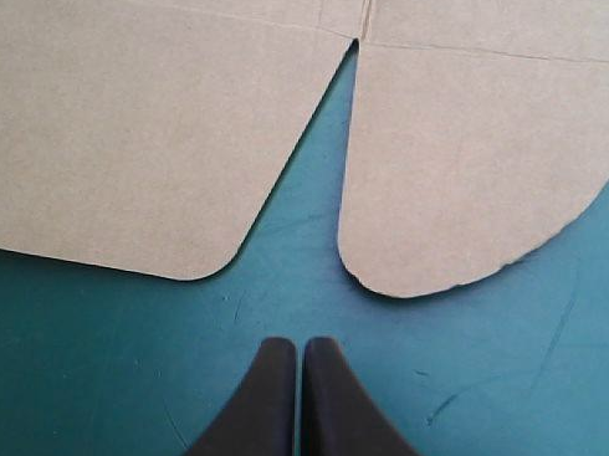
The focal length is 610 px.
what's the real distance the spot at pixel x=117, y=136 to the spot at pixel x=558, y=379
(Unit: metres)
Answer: around 0.147m
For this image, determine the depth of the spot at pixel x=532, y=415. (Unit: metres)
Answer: around 0.163m
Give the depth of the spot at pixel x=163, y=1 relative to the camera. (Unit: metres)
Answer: around 0.206m
